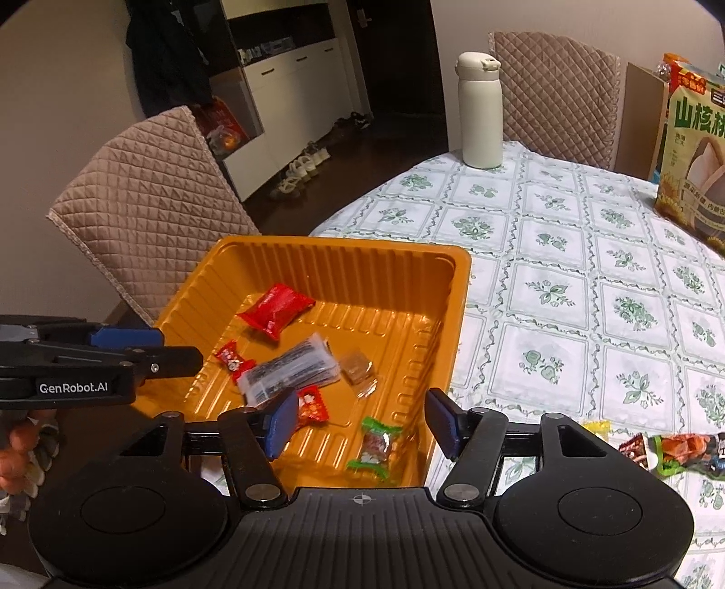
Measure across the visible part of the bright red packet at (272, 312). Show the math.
Physical size ~ 5.4 cm
Edges: (256, 329), (294, 290)
Size in the image = sqrt((294 - 256)**2 + (329 - 290)**2) = 54 px
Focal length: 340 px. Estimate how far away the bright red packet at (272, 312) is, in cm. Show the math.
Distance = focal length * physical size / size in the image = 340 * 5.4 / 54 = 34.0 cm
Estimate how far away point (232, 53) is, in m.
1.496
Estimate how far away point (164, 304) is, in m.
0.720
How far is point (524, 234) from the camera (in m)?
0.365
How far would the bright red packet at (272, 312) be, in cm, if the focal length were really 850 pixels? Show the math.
Distance = focal length * physical size / size in the image = 850 * 5.4 / 54 = 85.0 cm
